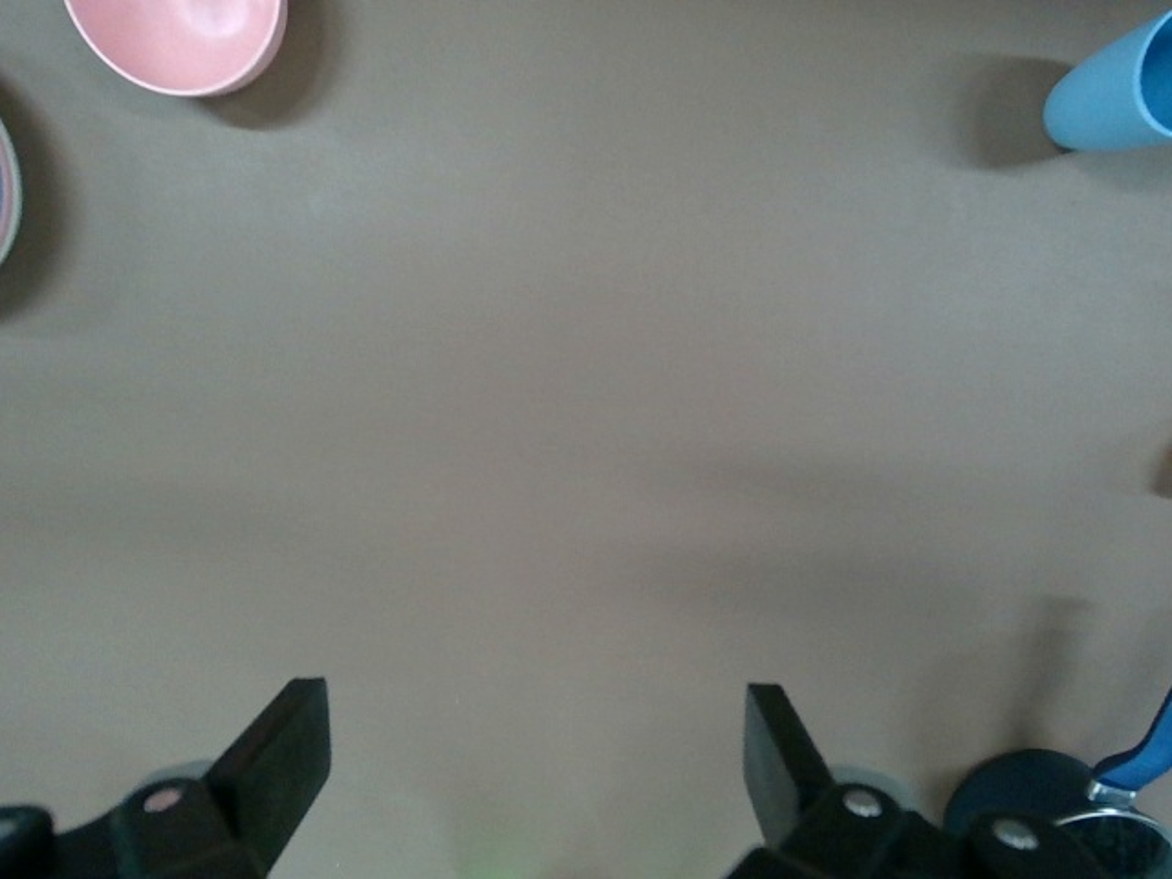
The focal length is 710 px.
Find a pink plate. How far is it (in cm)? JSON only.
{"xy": [176, 46], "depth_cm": 48.2}
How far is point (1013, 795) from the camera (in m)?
0.60
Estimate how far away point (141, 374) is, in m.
0.55
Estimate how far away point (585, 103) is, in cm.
50.6
